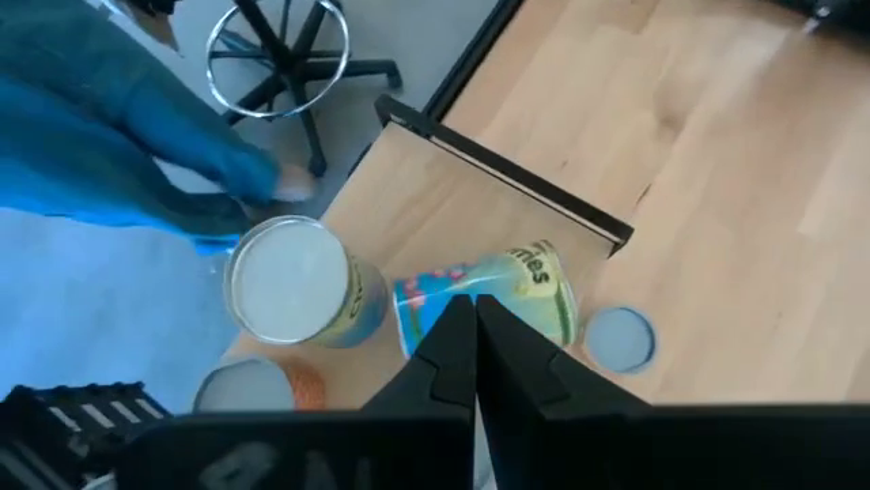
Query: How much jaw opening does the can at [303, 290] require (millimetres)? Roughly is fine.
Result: 64 mm
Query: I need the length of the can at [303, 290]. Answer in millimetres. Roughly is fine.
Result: 101 mm
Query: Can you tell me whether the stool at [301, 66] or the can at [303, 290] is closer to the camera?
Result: the can
